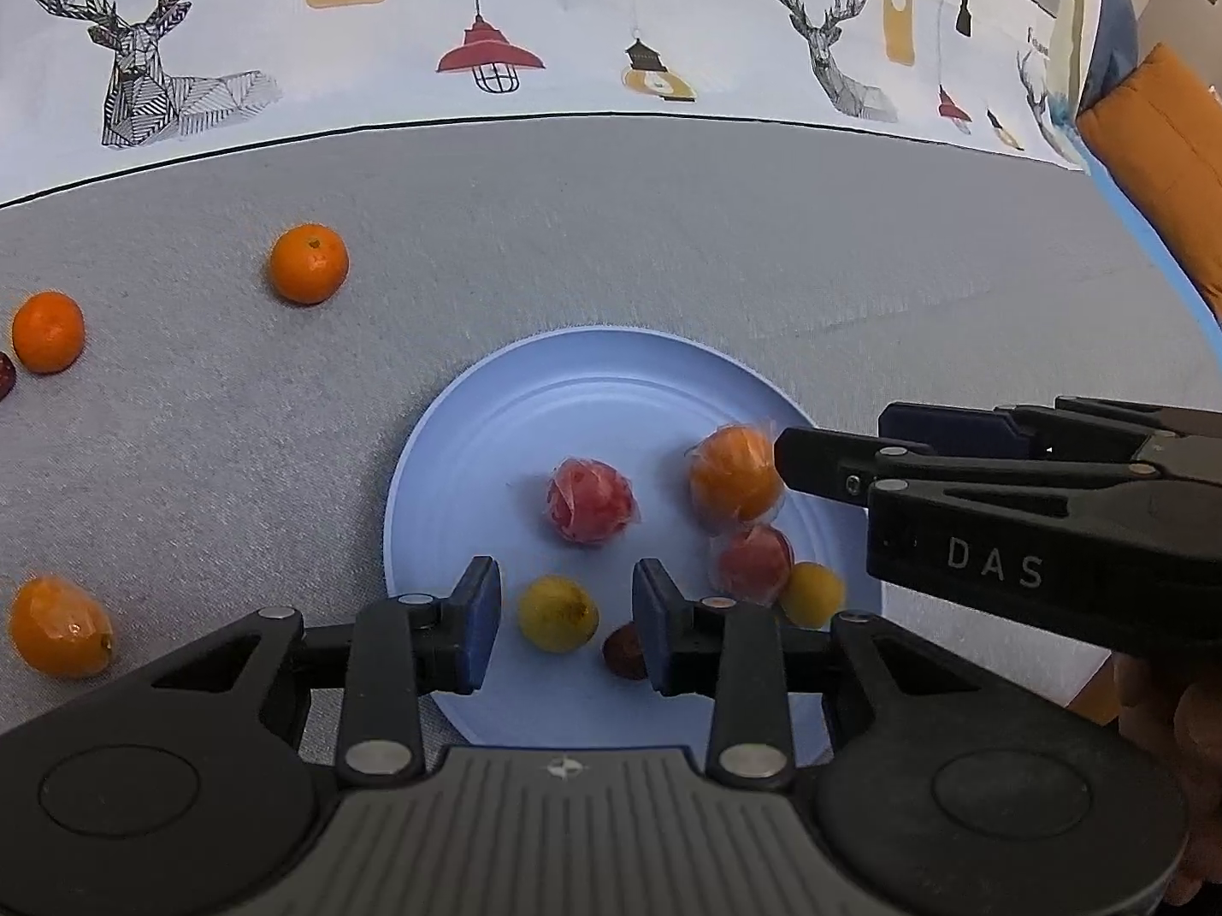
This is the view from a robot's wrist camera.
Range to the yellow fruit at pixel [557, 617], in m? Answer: About 0.205 meters from the camera.
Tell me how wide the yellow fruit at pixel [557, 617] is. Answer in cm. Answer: Close to 2.8 centimeters.
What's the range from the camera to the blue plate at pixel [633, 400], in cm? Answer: 28.1 centimeters or so.
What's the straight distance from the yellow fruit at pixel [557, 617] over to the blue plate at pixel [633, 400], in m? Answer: That's roughly 0.111 meters.
